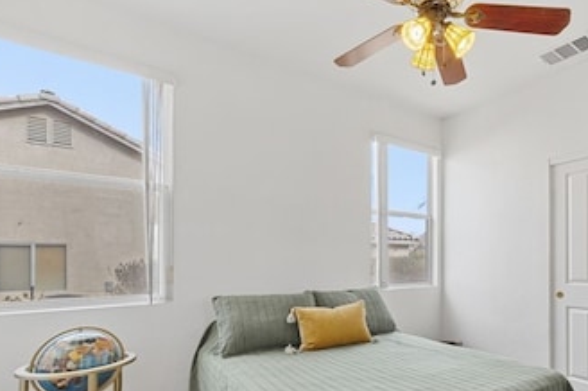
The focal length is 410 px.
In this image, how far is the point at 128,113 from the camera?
3154 mm

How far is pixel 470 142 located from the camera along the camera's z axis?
3.92m

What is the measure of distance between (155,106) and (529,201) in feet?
9.76

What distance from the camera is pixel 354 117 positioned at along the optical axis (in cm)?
384

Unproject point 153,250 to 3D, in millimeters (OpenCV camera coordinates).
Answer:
(-873, 404, 3049)

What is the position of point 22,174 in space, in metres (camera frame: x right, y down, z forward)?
(-1.43, -0.06, 2.82)

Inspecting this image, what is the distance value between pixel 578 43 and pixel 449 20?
5.16 feet

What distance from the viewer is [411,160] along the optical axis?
4173mm

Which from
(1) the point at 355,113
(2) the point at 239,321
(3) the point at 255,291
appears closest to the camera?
(2) the point at 239,321

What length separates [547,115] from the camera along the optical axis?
3138 mm

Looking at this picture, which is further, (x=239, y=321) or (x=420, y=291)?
(x=420, y=291)

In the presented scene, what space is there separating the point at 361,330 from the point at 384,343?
0.19 metres

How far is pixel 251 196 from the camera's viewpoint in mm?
3332

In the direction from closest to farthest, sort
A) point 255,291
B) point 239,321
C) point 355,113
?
point 239,321, point 255,291, point 355,113

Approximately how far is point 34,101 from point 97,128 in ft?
1.00

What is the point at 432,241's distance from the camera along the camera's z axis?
4131 millimetres

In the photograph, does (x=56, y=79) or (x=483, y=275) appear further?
(x=483, y=275)

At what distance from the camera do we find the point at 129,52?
3136 mm

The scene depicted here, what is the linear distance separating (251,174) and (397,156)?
1.54 meters

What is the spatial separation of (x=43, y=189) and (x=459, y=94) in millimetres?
3195

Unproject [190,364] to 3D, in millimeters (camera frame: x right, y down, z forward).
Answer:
(-666, 1192, 2940)

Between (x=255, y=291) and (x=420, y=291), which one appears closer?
(x=255, y=291)

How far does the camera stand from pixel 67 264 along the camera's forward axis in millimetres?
2845
